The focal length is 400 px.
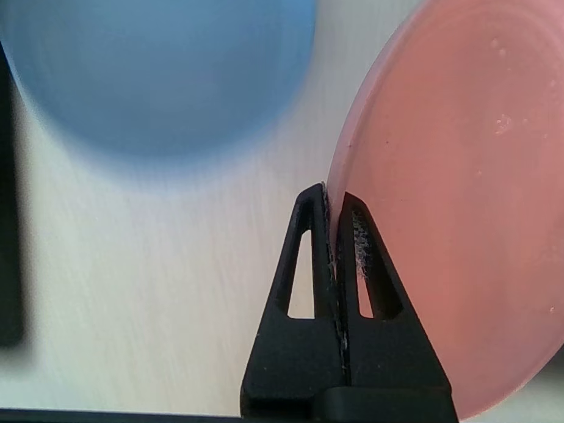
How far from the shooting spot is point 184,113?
11.03 inches

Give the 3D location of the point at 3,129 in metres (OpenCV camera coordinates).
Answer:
(-0.205, -0.060, 0.292)

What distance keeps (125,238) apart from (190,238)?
0.049 m

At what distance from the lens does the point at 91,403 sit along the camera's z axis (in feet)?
1.011

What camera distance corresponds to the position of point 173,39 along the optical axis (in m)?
0.276

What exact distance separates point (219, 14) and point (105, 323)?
0.791 ft

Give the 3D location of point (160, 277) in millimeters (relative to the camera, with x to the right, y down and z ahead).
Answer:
(-91, 49, 297)

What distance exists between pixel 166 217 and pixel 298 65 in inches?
5.61

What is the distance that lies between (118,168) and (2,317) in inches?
5.87

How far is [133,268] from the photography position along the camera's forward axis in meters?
0.297

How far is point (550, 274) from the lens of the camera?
0.195 m

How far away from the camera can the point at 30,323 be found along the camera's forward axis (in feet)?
0.994

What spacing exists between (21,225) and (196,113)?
0.158m

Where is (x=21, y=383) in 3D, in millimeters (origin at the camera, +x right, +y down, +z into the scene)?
(-206, 136, 309)

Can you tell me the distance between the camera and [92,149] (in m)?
0.287

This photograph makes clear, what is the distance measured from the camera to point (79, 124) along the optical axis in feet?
0.927

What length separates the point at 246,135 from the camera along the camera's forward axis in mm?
279

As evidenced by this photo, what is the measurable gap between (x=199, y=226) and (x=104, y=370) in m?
0.137
